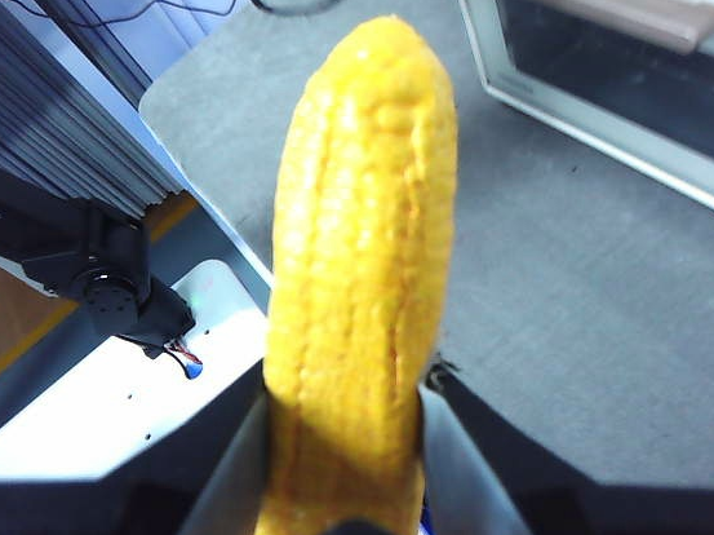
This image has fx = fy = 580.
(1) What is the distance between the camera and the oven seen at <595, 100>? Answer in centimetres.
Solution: approximately 49.7 cm
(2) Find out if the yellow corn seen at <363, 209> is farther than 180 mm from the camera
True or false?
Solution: false
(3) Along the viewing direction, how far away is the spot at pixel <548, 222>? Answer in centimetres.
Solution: approximately 48.8 cm
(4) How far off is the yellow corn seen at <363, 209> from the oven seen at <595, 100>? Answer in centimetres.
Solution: approximately 45.8 cm
